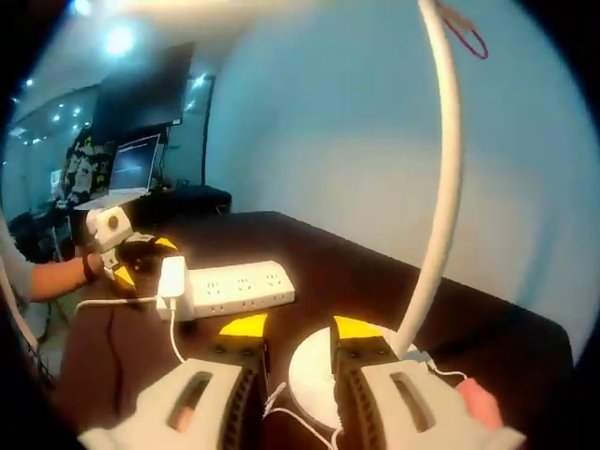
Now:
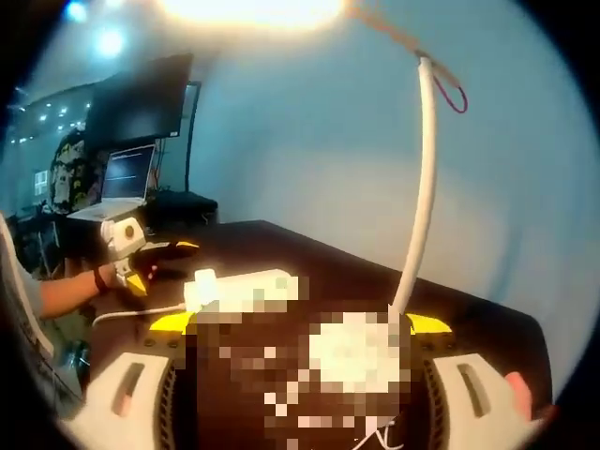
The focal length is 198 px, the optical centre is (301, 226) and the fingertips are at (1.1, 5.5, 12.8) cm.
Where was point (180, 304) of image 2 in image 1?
[155, 295]
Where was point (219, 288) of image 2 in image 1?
[195, 280]
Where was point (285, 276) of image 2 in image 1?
[277, 268]
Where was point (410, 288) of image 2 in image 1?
[434, 291]
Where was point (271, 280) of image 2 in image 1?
[259, 273]
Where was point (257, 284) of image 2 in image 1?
[243, 276]
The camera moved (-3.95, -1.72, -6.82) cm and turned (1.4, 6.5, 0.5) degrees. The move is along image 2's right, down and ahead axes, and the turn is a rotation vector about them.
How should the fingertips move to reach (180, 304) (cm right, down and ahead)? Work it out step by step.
Same point in image 1: (155, 295)
Lens distortion: too large to triangulate
Estimated depth ≈ 26.6 cm
Right of the camera ≈ -20.2 cm
Down from the camera ≈ 12.9 cm
Offset = (right, down, depth) - fingertips = (-20.2, 12.9, 26.6) - (1.1, 5.5, 12.8) = (-21.3, 7.4, 13.8) cm
Between the fingers? no
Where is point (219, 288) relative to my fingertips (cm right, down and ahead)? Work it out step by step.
Same point in image 1: (195, 280)
Lens distortion: too large to triangulate
Estimated depth ≈ 29.1 cm
Right of the camera ≈ -13.3 cm
Down from the camera ≈ 10.0 cm
Offset = (right, down, depth) - fingertips = (-13.3, 10.0, 29.1) - (1.1, 5.5, 12.8) = (-14.4, 4.5, 16.3) cm
Between the fingers? no
